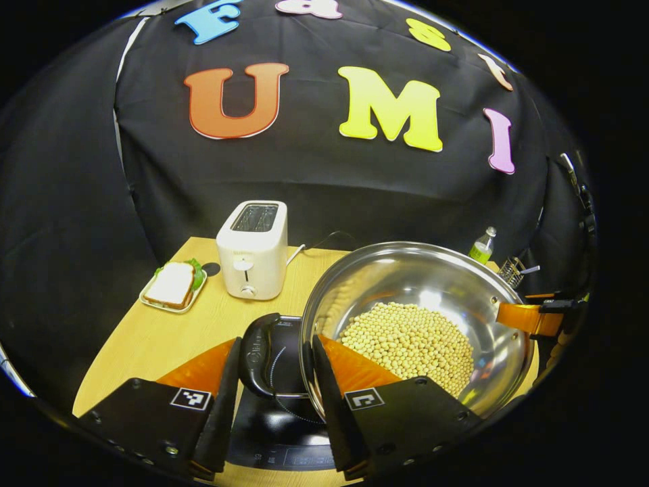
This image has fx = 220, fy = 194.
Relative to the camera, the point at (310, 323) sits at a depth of 15.9 cm.
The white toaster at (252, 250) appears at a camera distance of 33.7 cm.
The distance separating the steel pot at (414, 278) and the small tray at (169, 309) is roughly 43.1 cm.
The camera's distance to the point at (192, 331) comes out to 30.3 cm.
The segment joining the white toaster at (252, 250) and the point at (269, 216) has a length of 11.9 cm.
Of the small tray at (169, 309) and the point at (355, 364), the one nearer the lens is the point at (355, 364).
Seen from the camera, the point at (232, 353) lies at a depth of 10.9 cm.
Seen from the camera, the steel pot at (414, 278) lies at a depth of 26.5 cm.
